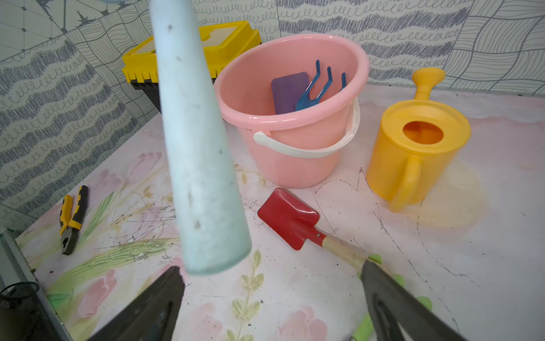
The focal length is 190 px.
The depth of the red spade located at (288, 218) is 33 centimeters.
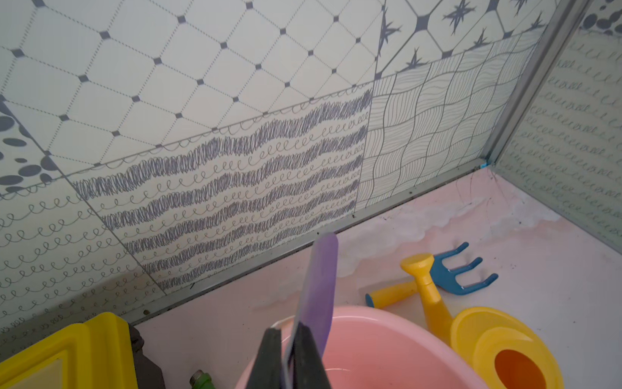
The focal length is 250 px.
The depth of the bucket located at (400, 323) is 23 centimeters.
